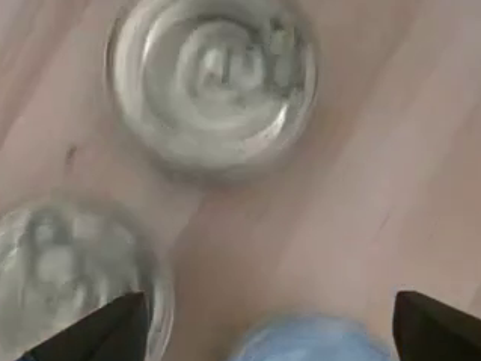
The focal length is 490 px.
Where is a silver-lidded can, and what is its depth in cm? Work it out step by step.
Pixel: (210, 70)
Endpoints: (106, 74), (315, 74)
Span in the image = 315 - 106 = 209 px
Actual span ≈ 8.5 cm
Depth = focal length * actual span / span in the image = 490 * 8.5 / 209 = 19.9 cm
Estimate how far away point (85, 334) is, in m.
0.086
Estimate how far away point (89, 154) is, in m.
0.235
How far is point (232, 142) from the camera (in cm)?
19.9
